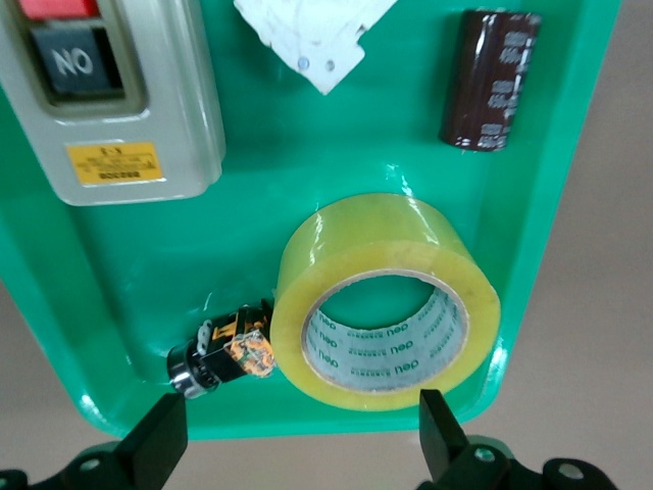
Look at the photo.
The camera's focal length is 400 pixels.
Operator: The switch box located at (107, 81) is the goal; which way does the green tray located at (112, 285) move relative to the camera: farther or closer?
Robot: closer
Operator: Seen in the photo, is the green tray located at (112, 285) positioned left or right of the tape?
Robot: left
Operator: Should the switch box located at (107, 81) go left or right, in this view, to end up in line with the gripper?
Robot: right
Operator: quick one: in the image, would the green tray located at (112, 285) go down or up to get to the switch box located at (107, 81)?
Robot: up
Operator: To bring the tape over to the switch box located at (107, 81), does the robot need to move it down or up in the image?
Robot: up
